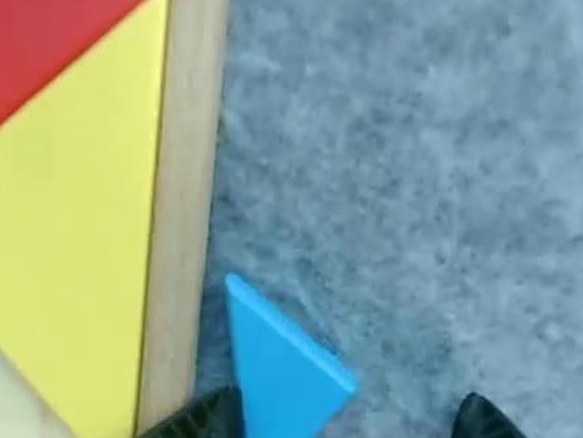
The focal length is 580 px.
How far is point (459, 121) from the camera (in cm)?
11.5
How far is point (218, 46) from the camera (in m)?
0.111
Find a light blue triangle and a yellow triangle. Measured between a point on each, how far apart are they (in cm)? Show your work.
Light blue triangle: at (294, 385), depth: about 11.2 cm
Yellow triangle: at (33, 230), depth: about 11.4 cm
Offset across the image: about 5.9 cm
Depth offset = 11.4 - 11.2 = 0.2 cm
Distance = sqrt(offset across the image^2 + depth offset^2) = sqrt(5.9^2 + 0.2^2) = 5.9 cm
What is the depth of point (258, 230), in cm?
12.1
